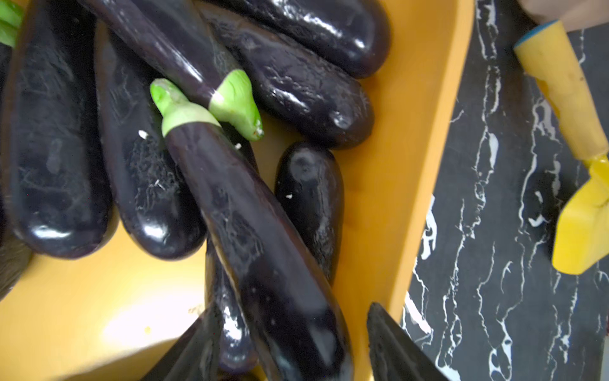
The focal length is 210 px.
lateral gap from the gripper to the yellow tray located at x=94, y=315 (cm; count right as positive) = -13
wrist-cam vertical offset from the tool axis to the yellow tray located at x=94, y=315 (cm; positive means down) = 4
